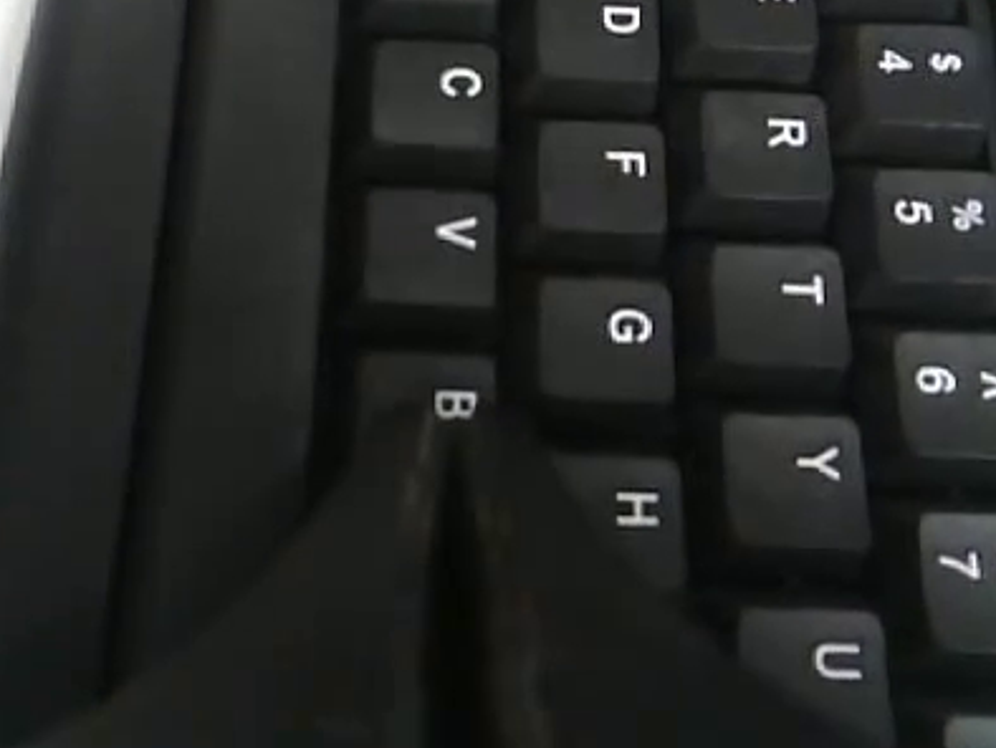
Starting from the current fingertip position, how should the arm move in the gripper frame to reach the keyboard @ column 663, row 56?
Options: 27 mm to the left; 39 mm up; 46 mm forward | 27 mm to the right; 39 mm up; 46 mm forward | 27 mm to the right; 39 mm down; 46 mm forward | 27 mm to the left; 39 mm down; 46 mm forward
-> 27 mm to the right; 39 mm up; 46 mm forward
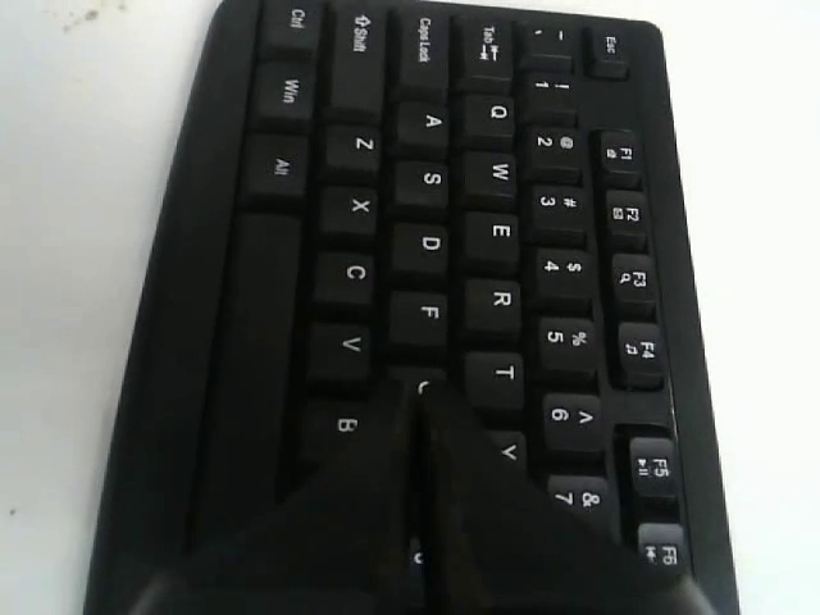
Starting from the current fingertip position, how should the arm move in the gripper frame to reach the keyboard @ column 423, row 192?
Options: 3 mm to the right; 36 mm down; 67 mm forward | 3 mm to the right; 36 mm up; 67 mm forward
-> 3 mm to the right; 36 mm up; 67 mm forward
